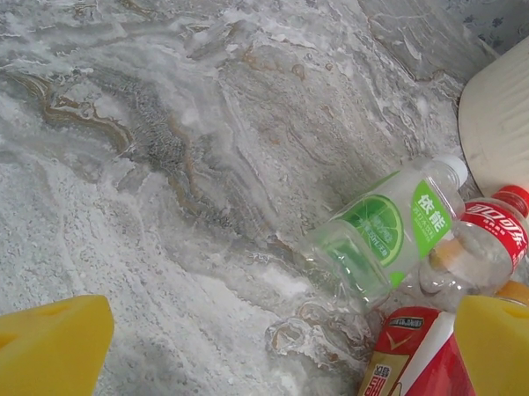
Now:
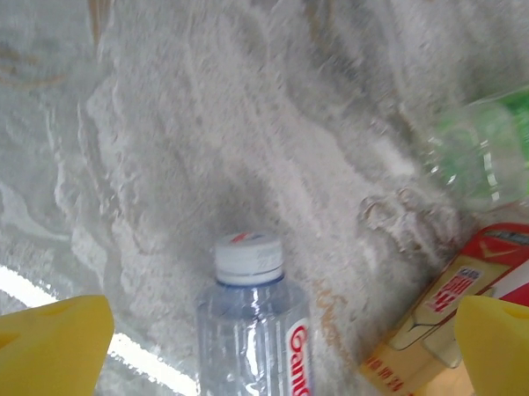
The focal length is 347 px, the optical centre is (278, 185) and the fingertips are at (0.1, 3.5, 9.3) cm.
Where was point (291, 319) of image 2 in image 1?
out of view
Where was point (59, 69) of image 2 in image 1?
out of view
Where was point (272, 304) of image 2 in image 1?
out of view
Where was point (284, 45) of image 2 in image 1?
[156, 216]
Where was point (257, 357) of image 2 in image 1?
out of view
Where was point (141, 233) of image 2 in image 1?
out of view
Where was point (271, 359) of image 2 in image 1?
out of view
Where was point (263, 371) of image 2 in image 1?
out of view
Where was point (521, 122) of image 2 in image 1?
[365, 230]
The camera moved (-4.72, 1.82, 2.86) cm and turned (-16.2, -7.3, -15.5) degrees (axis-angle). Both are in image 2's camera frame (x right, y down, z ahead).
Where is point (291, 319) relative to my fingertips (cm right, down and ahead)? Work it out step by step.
In image 1: out of view, so can't triangulate
Depth ~ 15.1 cm
Right of the camera = (x - centre x) * depth / focal length = (291 - 278) * 15.1 / 347 = 0.6 cm
Down from the camera = (y - centre y) * depth / focal length = (319 - 185) * 15.1 / 347 = 5.8 cm
Offset = (right, down, depth) - fingertips = (0.6, 5.8, 15.1) - (0.1, 3.5, 9.3) = (0.5, 2.3, 5.8) cm
Would closing now pinch that exact spot? no
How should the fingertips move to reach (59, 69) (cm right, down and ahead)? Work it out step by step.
In image 1: out of view, so can't triangulate
Depth ~ 16.1 cm
Right of the camera ~ -10.3 cm
Down from the camera ~ -5.5 cm
Offset = (right, down, depth) - fingertips = (-10.3, -5.5, 16.1) - (0.1, 3.5, 9.3) = (-10.4, -9.0, 6.8) cm
Would closing now pinch that exact spot? no
